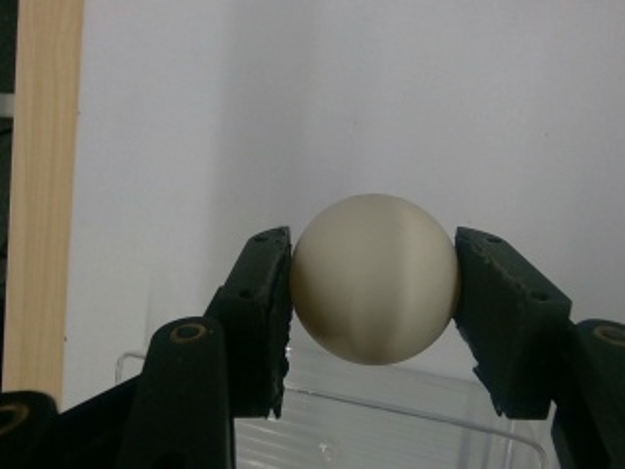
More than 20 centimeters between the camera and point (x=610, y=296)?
yes
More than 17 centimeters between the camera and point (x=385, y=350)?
no
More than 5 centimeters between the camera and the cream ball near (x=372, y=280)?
yes
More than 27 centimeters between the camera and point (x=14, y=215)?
yes
